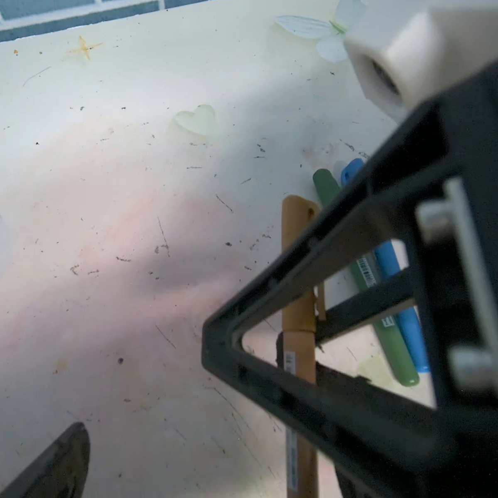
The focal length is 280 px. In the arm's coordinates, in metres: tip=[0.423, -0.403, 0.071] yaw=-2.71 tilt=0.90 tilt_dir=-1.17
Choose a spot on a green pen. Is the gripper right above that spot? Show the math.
Green pen: at (400, 355)
Spot straight below the gripper: (201, 426)
Gap right in the picture: about 0.109 m
Gap up in the picture: about 0.032 m
Picture right, in the arm's axes = (cos(yaw), sin(yaw)) = (cos(-2.71), sin(-2.71)) = (-0.908, -0.418)
Picture up, in the arm's axes = (-sin(yaw), cos(yaw)) = (0.418, -0.908)
Move = gap right * picture right + gap up * picture up = 0.109 * (-0.908, -0.418) + 0.032 * (0.418, -0.908) = (-0.086, -0.075) m
Target = tip + move = (0.423, -0.403) + (-0.086, -0.075) = (0.337, -0.478) m
Distance to move = sqrt((-0.086)^2 + (-0.075)^2) = 0.114 m
Lined up (within 0.02 m)? 0.114 >= 0.02, so no
